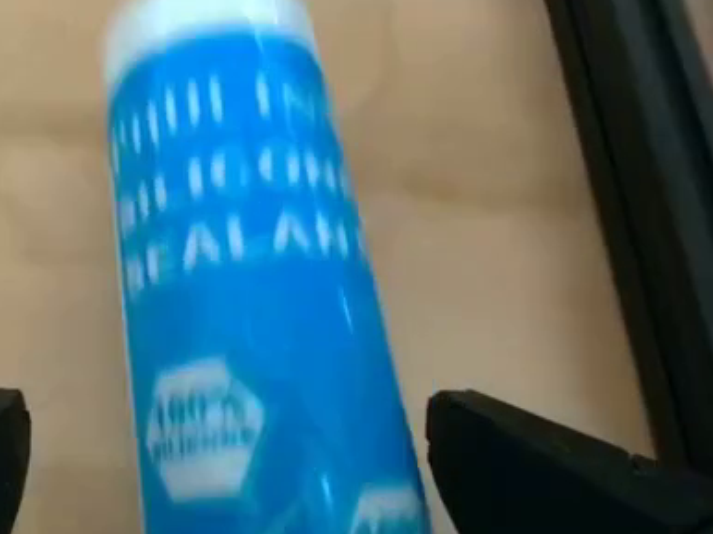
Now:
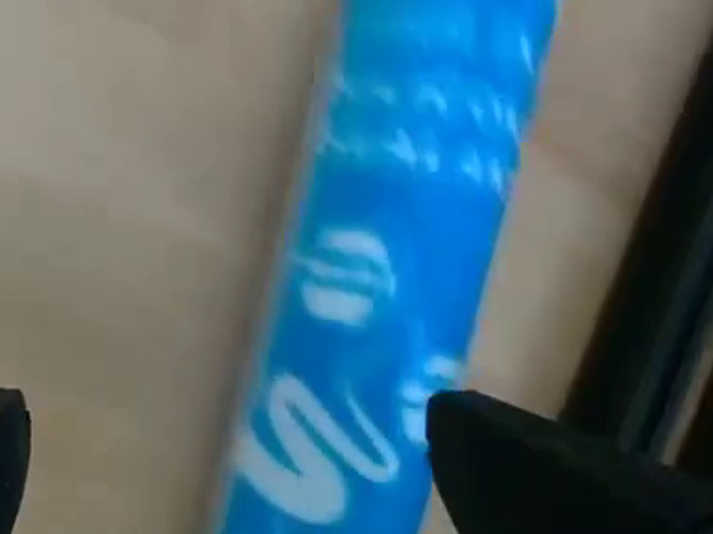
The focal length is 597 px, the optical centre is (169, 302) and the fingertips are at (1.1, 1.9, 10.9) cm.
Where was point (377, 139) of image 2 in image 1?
[171, 251]
